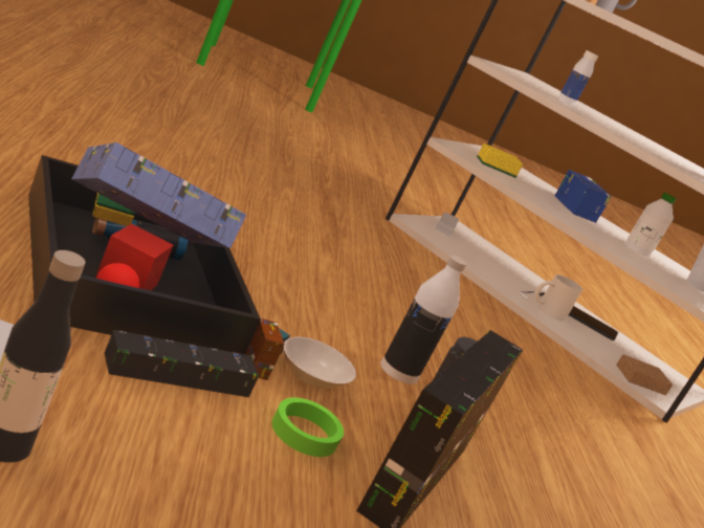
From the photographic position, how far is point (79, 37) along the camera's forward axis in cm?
257.4

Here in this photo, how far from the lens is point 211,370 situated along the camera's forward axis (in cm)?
120.8

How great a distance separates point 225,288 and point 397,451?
0.464 meters

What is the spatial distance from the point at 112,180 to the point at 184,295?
24.5 centimetres

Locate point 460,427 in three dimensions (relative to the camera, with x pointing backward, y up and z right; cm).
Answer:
(-110.8, -19.9, 13.1)

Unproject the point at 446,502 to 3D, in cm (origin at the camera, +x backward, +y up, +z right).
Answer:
(-123.6, -32.2, 12.8)

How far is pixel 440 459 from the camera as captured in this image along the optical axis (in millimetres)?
1102

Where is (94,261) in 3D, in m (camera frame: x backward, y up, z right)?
(-1.406, 0.004, -0.399)

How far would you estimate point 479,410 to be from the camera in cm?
121.2

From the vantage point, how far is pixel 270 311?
1.526 meters

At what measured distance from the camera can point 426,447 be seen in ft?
3.523

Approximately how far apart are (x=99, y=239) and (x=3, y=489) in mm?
641

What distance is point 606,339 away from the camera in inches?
83.52

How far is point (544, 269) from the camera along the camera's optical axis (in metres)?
2.502

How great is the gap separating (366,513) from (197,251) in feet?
2.120

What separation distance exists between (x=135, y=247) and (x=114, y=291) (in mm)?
135

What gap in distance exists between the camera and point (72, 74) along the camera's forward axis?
2.229 meters

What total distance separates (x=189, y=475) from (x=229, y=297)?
408 millimetres
